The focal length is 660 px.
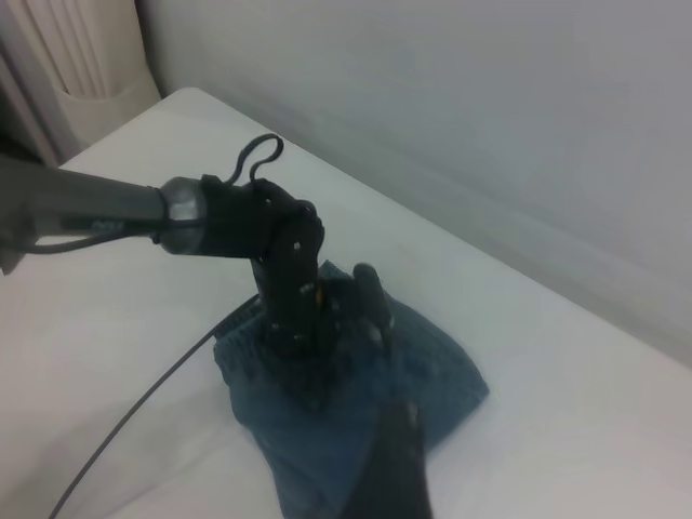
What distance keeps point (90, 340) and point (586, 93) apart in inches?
24.36

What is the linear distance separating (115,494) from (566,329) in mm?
531

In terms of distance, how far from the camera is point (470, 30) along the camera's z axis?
2.374ft

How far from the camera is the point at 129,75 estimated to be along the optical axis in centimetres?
116.9

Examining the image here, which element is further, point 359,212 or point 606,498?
point 359,212

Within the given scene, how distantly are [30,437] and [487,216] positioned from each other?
0.625 meters

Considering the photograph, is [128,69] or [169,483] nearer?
[169,483]

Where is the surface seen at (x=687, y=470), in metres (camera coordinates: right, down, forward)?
(0.350, 0.208, 0.671)

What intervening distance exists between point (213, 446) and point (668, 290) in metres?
0.554

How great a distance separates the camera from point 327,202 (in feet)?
3.059

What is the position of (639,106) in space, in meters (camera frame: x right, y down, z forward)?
(0.293, -0.157, 0.652)

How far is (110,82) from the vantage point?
1.134 metres

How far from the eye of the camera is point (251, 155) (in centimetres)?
100.1

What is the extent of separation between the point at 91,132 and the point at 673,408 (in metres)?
1.078

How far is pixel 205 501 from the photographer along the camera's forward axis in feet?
2.195

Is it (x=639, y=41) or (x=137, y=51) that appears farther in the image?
(x=137, y=51)

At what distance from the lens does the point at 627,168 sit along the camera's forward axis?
70.9 cm

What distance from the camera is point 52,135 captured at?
6.820ft

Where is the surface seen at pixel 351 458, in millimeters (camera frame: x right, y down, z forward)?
(11, 193, 659)

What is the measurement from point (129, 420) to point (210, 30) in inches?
25.30

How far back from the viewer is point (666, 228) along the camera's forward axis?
72.9 cm
